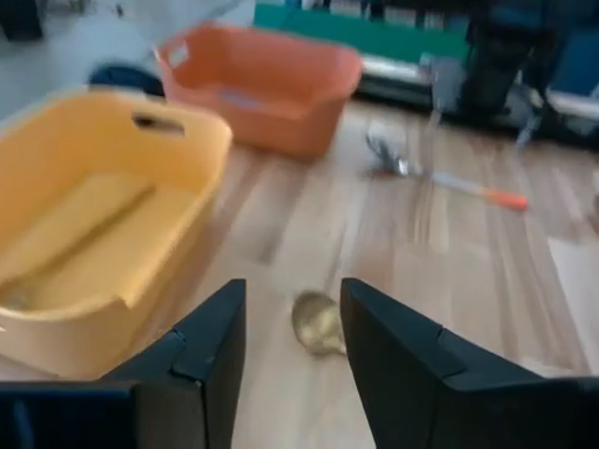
Question: In the wrist camera image, does the gripper need to move up or down to point straight at the gold spoon located at column 315, row 311?
1) down
2) up
Answer: 1)

Question: In a straight line, how far is the orange bin located at column 276, row 80 from the fingertips?
1) 44.3 cm
2) 21.6 cm
3) 10.6 cm
Answer: 1)

Question: By how much, and which way, is the gold spoon located at column 315, row 311 off to the side of the gripper?
1) 2.4 cm left
2) 2.4 cm right
Answer: 2)

Question: Ignoring left-right and up-down, how far ahead of the fingers along the gripper's pointing direction is the gold spoon located at column 315, row 311?
1) 18.7 cm
2) 26.7 cm
3) 13.1 cm
Answer: 3)

